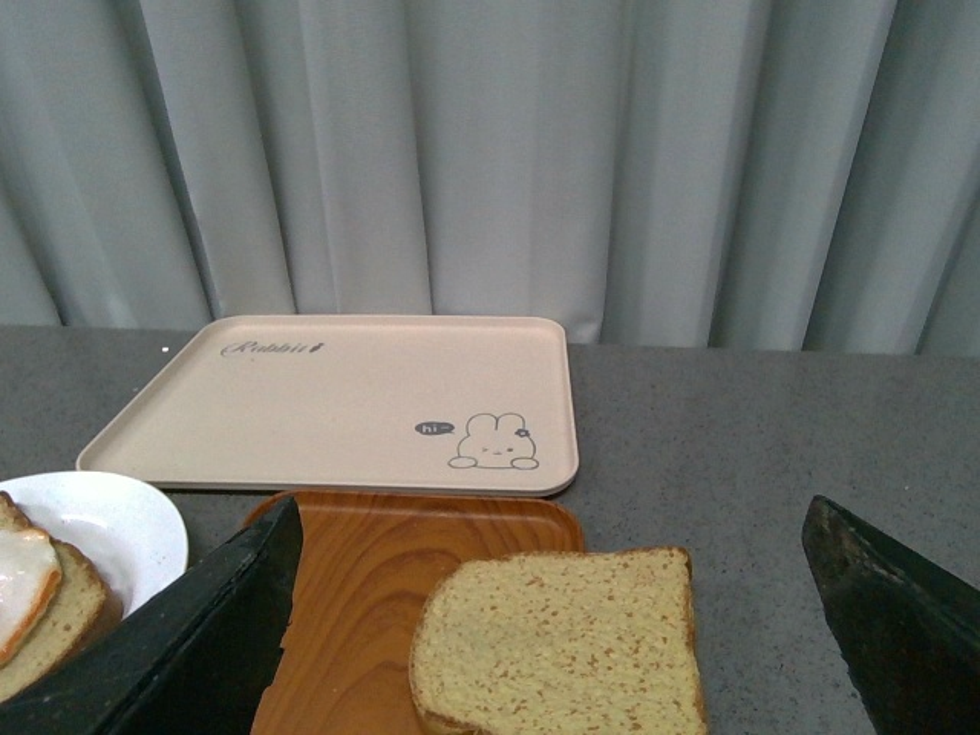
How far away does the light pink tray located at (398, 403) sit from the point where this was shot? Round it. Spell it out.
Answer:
Fifty-three centimetres
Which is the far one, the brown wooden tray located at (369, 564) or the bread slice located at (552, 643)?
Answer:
The brown wooden tray
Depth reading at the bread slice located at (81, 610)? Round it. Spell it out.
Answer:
Thirty-two centimetres
